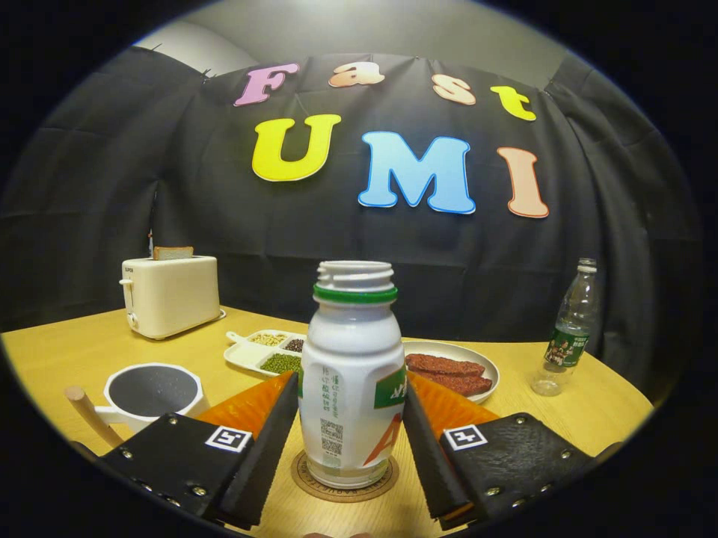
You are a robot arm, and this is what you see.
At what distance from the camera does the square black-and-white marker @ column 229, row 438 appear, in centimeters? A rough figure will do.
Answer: 6 centimetres or so.
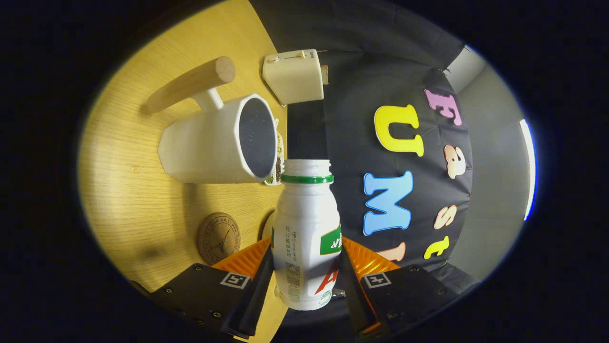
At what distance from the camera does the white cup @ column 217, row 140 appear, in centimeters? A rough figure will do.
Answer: 7 centimetres or so.
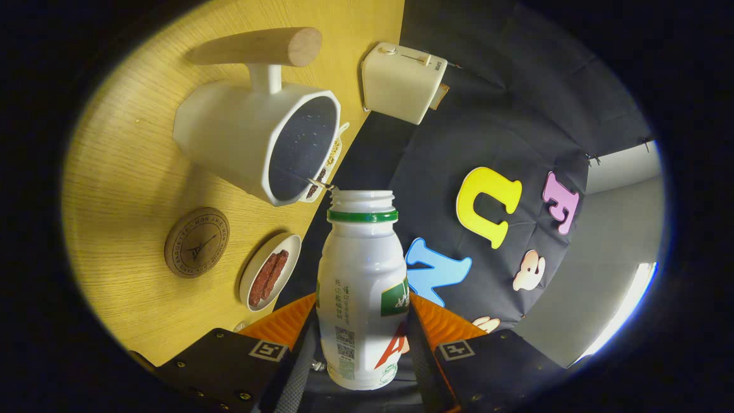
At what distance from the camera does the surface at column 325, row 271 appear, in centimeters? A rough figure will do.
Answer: 10 centimetres or so.
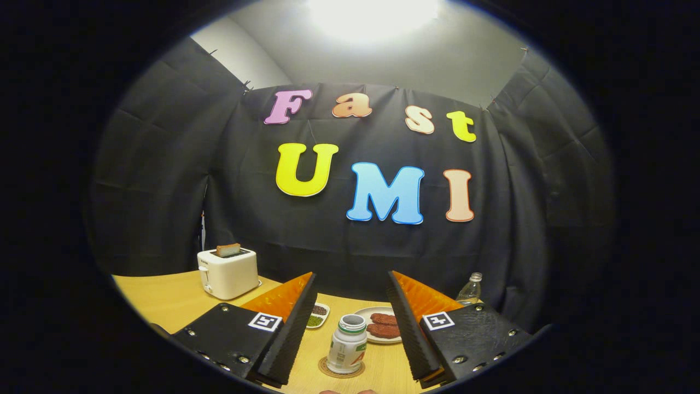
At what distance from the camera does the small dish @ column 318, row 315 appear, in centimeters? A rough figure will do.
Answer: 40 centimetres or so.
